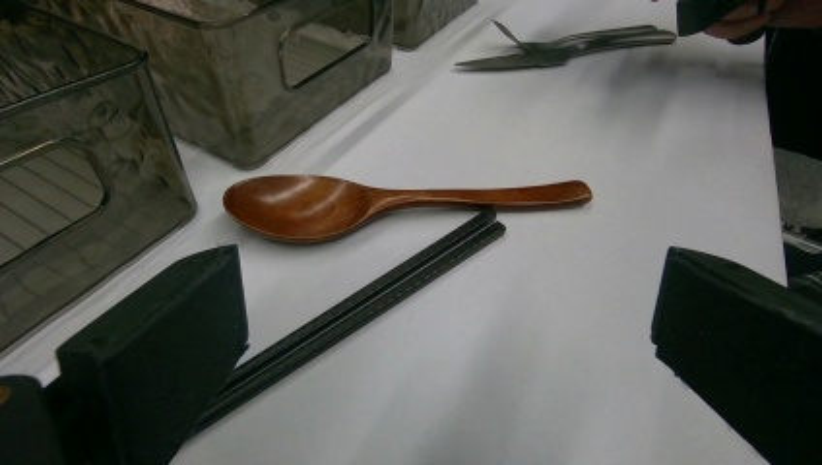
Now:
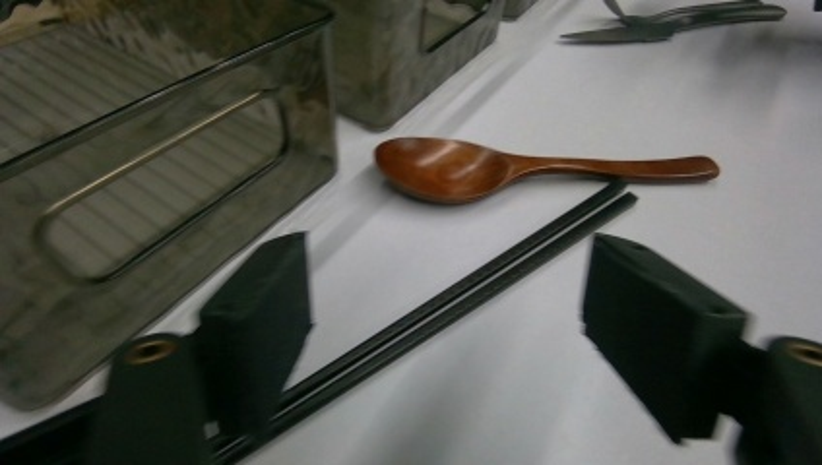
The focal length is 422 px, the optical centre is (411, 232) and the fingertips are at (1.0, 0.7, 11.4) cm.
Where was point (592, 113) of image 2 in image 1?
[476, 140]
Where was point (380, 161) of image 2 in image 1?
[231, 203]
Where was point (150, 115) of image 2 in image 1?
out of view
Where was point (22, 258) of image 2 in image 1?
out of view
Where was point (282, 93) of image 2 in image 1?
[88, 141]
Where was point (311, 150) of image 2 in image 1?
[162, 193]
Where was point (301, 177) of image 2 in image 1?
[151, 222]
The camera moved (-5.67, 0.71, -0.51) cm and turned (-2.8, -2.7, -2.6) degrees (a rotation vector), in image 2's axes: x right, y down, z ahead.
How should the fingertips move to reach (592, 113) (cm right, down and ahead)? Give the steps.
Match in image 1: (476, 140)
Lens distortion: small
With the camera's turn undone = (476, 140) rotated by (2.8, 2.7, 2.6) degrees = (502, 121)
Shift in x = 502 - 592 = -90 px
Pixels from centre = 502 - 411 = 91 px
Depth = (focal length * move right - pixels from centre * move ahead) / shift = (422 * (-5.67) - 91 * (-0.51)) / (-90) = (-2392.74 - (-46.41)) / (-90) = -2346.33 / (-90) = 26.1 cm
Right of the camera = (x - centre x) * depth / focal length = (592 - 411) * 26.1 / 422 = 11.2 cm
Down from the camera = (y - centre y) * depth / focal length = (113 - 232) * 26.1 / 422 = -7.4 cm
Offset = (right, down, depth) - fingertips = (11.2, -7.4, 26.1) - (1.0, 0.7, 11.4) = (10.2, -8.1, 14.7) cm
Would the fingertips close on that exact spot? no
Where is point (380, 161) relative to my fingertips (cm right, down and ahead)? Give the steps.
Match in image 1: (231, 203)
Lens distortion: small
With the camera's turn undone = (231, 203) rotated by (2.8, 2.7, 2.6) degrees = (255, 175)
Shift in x = 255 - 380 = -125 px
Pixels from centre = 255 - 411 = -156 px
Depth = (focal length * move right - pixels from centre * move ahead) / shift = (422 * (-5.67) - (-156) * (-0.51)) / (-125) = (-2392.74 - 79.56) / (-125) = -2472.3 / (-125) = 19.8 cm
Right of the camera = (x - centre x) * depth / focal length = (380 - 411) * 19.8 / 422 = -1.5 cm
Down from the camera = (y - centre y) * depth / focal length = (161 - 232) * 19.8 / 422 = -3.3 cm
Offset = (right, down, depth) - fingertips = (-1.5, -3.3, 19.8) - (1.0, 0.7, 11.4) = (-2.5, -4.0, 8.4) cm
Would the fingertips close on that exact spot? no
